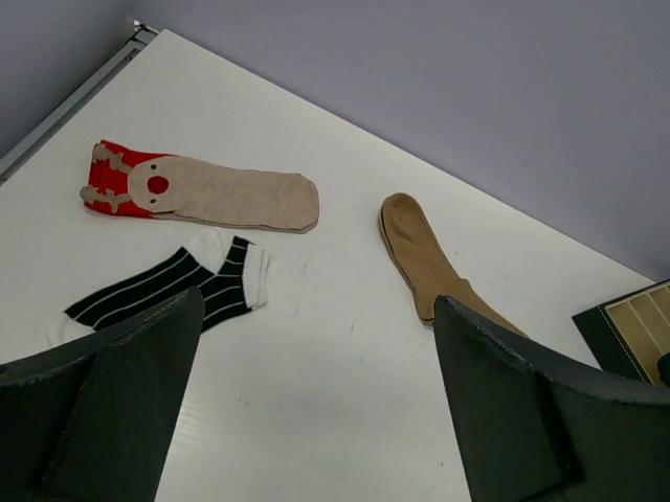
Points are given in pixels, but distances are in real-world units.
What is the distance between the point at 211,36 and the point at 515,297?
21.61 inches

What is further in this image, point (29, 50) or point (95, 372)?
point (29, 50)

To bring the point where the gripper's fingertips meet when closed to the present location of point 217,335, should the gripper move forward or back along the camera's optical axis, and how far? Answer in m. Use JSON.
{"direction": "forward", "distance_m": 0.241}

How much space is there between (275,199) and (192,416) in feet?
0.81

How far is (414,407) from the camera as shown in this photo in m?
0.43

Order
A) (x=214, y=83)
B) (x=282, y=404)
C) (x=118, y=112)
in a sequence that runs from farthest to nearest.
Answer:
(x=214, y=83) → (x=118, y=112) → (x=282, y=404)

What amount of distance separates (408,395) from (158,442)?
0.36 meters

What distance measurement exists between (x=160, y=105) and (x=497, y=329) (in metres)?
0.50

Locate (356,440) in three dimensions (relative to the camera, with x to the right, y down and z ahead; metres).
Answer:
(0.022, 0.180, 0.392)

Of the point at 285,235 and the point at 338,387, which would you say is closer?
the point at 338,387

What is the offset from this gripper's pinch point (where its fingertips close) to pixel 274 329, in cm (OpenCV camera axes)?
(-5.3, 5.9, 26.5)

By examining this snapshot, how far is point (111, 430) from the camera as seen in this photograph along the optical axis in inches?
3.52

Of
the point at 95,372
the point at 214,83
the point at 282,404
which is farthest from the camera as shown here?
the point at 214,83

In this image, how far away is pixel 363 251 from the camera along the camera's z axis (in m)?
0.50

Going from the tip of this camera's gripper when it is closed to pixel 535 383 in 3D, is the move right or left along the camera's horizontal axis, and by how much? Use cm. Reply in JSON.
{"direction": "right", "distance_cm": 4.3}

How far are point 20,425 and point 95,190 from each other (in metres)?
0.39

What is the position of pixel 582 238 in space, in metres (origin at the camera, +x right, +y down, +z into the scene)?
(0.415, -0.025, 0.677)

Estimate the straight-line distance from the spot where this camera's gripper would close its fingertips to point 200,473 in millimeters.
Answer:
265

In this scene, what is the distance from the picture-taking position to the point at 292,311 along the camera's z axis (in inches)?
16.96

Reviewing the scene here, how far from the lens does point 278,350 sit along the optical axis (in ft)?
1.33

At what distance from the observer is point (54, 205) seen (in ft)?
1.28

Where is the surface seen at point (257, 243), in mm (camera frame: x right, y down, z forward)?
(-84, -12, 454)

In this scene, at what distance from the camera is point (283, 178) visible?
0.50m

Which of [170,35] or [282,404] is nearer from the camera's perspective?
[282,404]

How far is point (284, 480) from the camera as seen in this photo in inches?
13.87

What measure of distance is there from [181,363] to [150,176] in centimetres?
35.5

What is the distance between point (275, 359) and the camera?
401 mm
